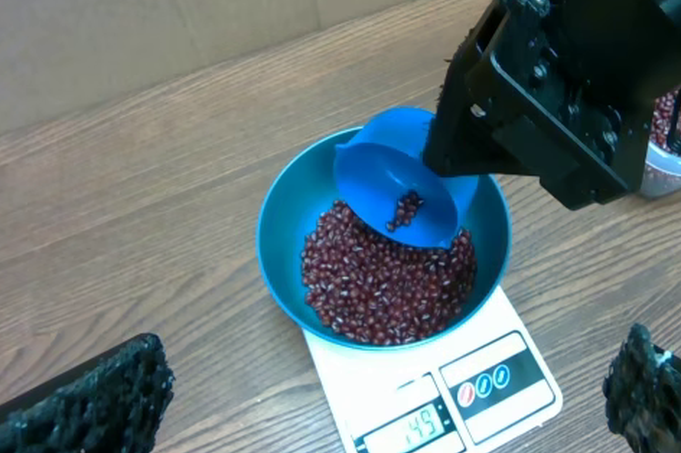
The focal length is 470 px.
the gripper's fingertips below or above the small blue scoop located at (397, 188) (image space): Below.
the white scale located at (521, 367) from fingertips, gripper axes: Right 3.6 in / down 7.5 in / forward 7.1 in.
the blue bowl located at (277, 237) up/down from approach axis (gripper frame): Down 4.0 in.
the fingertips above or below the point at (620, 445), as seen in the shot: Above.
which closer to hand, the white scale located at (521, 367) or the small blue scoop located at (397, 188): The small blue scoop.
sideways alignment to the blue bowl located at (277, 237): Left 3.4 in.
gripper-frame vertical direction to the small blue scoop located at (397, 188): Down.
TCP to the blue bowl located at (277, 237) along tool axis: 8.5 in.
